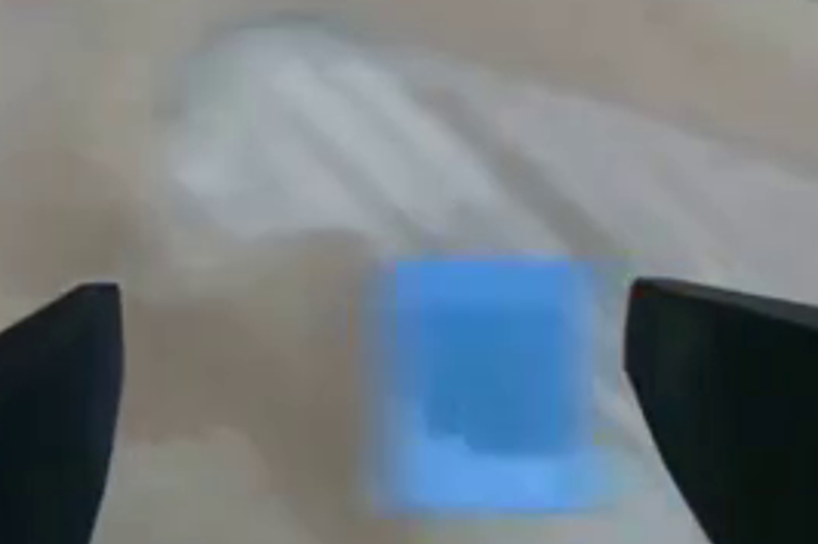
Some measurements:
Operator: Width of the small flat light-blue block greater than 30 mm?
Robot: yep
